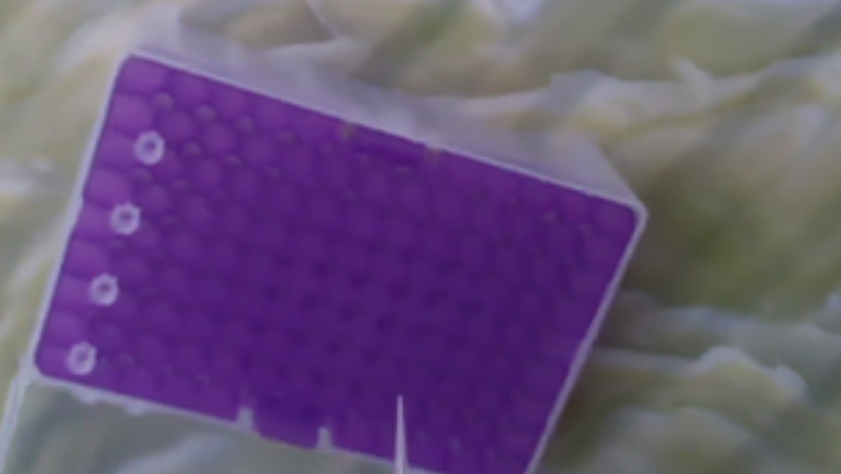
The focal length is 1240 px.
[request] What's the depth to the purple holder at [318, 268]? Tell me briefly.
[reply] Estimated at 0.277 metres.
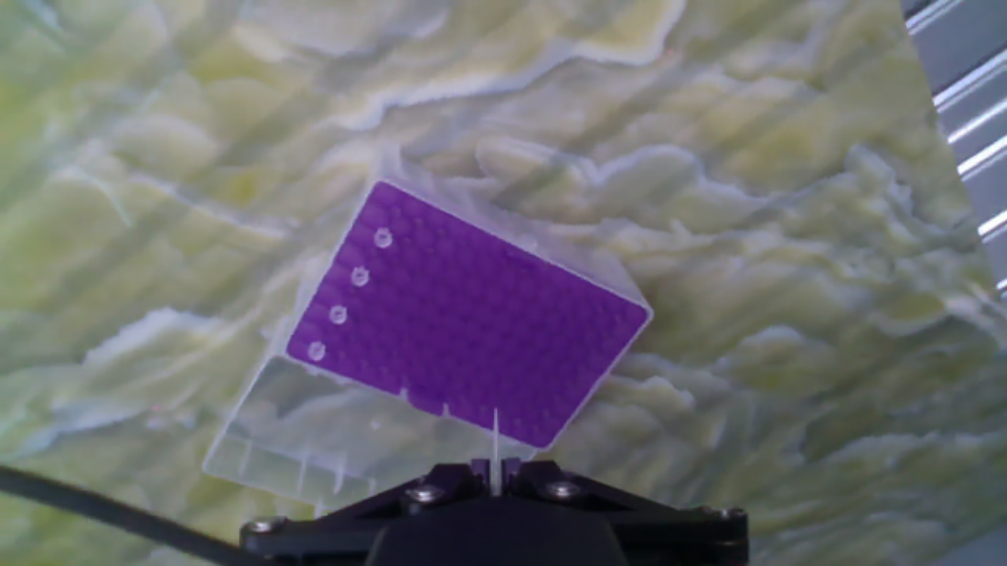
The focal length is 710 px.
[request] What's the depth to the purple holder at [452, 316]? Tell me briefly.
[reply] Estimated at 0.268 metres.
